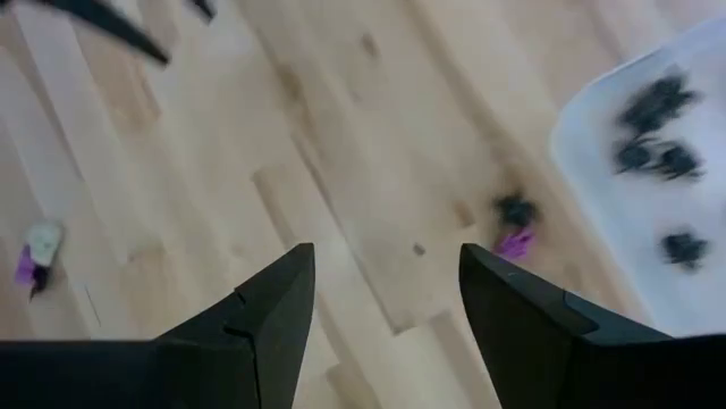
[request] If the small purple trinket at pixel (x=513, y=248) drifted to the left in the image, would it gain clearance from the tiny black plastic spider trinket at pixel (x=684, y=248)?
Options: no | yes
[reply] yes
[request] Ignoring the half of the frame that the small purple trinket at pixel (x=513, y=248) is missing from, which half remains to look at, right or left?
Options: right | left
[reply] right
